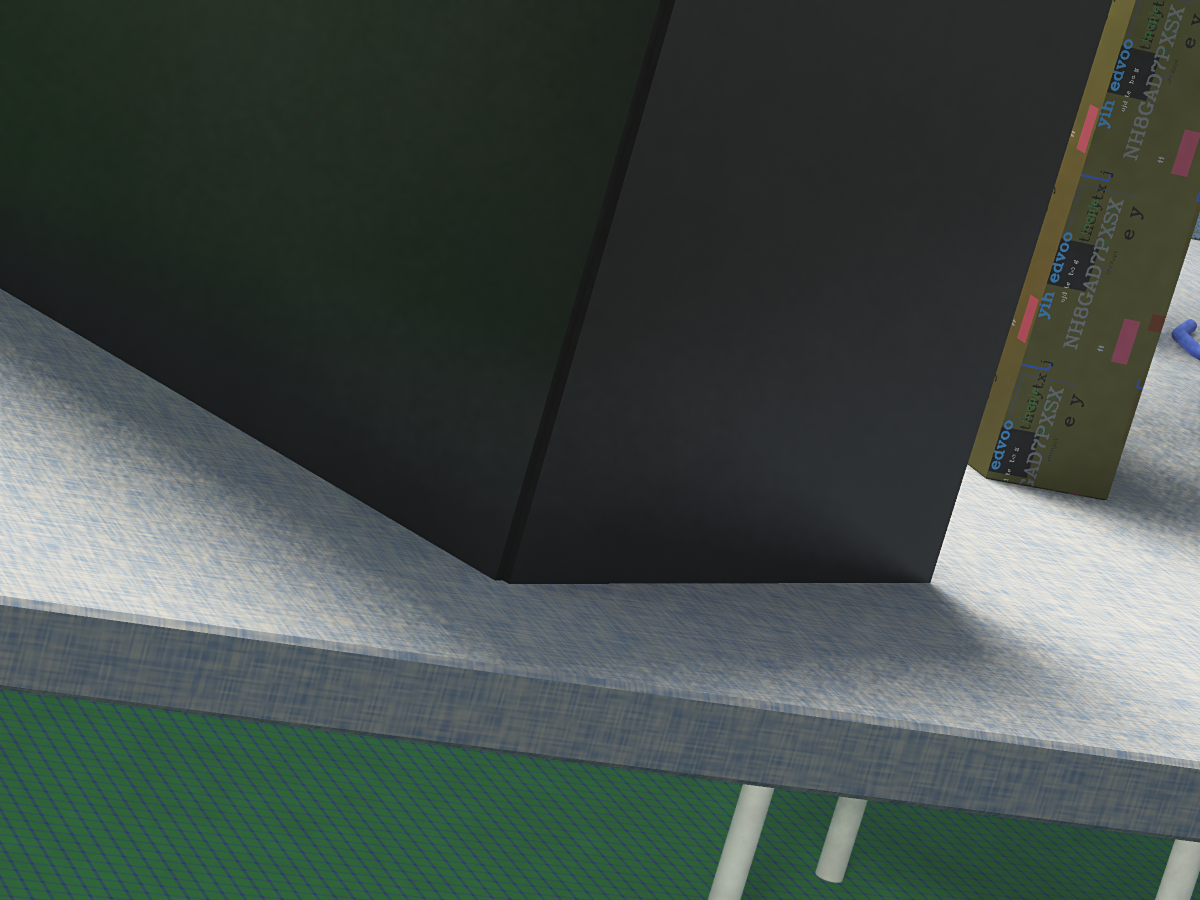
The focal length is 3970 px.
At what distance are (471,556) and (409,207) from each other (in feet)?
0.379

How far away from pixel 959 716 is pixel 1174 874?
2.212 meters

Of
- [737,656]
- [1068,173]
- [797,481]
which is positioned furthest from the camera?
[1068,173]

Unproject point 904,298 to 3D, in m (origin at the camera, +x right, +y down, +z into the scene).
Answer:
(0.101, -0.050, 1.320)

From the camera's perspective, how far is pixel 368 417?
128.3 centimetres

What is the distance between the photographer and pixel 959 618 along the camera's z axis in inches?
53.21

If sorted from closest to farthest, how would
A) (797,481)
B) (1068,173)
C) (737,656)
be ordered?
(737,656), (797,481), (1068,173)

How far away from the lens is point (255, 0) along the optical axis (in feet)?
4.352

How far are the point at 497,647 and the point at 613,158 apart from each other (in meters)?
0.155

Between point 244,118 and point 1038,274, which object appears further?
point 1038,274

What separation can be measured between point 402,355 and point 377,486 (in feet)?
0.143

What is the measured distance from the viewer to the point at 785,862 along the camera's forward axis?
12.925 ft

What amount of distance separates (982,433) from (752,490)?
0.290 metres

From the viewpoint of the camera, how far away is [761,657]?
1.240m

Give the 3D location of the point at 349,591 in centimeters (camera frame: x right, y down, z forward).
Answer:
(-7.5, 4.2, 118.6)

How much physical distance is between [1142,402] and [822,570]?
49.7 centimetres

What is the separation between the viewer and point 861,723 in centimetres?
120.9

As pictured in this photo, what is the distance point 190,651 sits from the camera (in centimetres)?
111.7

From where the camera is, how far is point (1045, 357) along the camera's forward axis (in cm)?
155.8

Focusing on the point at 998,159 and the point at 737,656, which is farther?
the point at 998,159

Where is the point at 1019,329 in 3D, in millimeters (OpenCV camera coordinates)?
(165, -47, 1561)

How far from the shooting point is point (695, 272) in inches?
49.06
